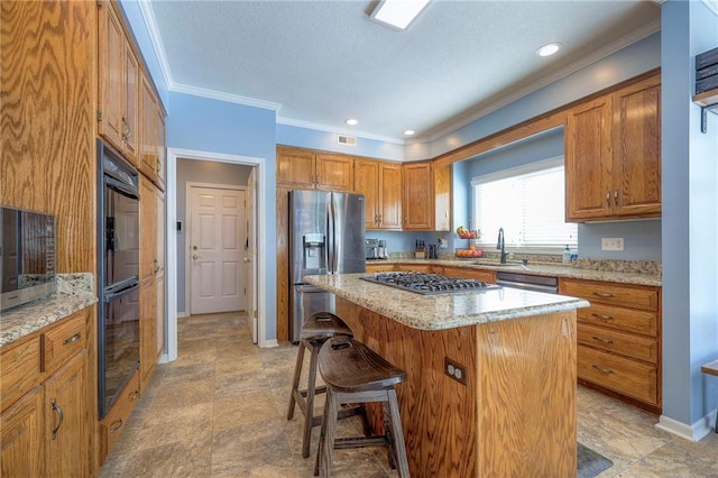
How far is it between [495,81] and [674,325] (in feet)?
7.90

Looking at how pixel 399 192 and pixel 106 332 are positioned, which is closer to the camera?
pixel 106 332

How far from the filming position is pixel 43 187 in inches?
53.7

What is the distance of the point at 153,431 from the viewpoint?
6.19ft

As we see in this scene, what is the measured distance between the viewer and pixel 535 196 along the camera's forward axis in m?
3.65

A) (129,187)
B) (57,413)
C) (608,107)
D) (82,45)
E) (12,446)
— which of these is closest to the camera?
(12,446)

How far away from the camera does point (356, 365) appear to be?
4.42 feet

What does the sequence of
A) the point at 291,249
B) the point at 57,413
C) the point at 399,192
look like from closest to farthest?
the point at 57,413 → the point at 291,249 → the point at 399,192

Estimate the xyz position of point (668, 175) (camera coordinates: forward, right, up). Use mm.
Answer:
(1920, 1884, 386)

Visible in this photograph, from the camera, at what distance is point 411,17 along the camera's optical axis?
2.15 meters

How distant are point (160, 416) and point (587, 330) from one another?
3055mm

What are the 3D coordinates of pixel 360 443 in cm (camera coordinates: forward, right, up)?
(141, 1, -92)

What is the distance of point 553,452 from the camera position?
1.30 meters

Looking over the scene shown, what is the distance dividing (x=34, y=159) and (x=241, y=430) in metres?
1.74

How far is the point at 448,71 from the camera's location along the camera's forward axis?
9.34 ft

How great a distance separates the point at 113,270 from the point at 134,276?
36 centimetres

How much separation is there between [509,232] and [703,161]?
214cm

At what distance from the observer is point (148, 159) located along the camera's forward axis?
2277mm

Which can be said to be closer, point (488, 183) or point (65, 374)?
point (65, 374)

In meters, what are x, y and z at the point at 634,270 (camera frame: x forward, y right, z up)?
(2.51, 2.19, -0.25)

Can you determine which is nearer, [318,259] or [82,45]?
[82,45]

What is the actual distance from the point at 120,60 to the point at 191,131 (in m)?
1.52

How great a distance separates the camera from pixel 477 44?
246 centimetres
